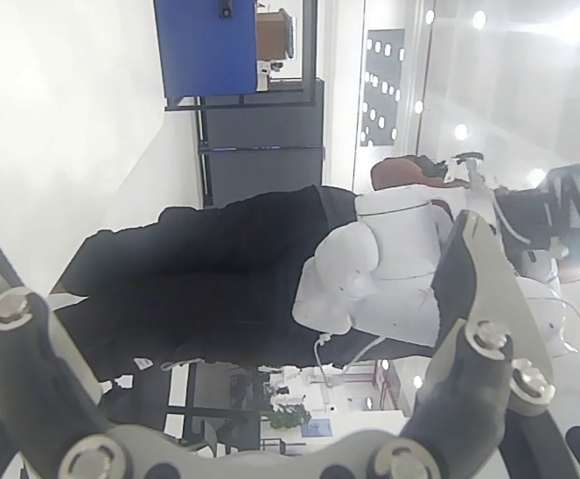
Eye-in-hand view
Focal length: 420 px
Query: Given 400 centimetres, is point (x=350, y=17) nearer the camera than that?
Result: no
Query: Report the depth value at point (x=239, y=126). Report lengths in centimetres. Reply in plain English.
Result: Point (x=239, y=126) sits 442.5 centimetres from the camera.
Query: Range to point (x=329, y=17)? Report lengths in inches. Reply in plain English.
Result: From where the picture was taken, point (x=329, y=17) is about 264.9 inches away.
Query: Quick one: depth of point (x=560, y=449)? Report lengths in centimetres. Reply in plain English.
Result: The camera sees point (x=560, y=449) at a depth of 8.2 centimetres.
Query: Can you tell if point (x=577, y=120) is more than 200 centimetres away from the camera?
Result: yes
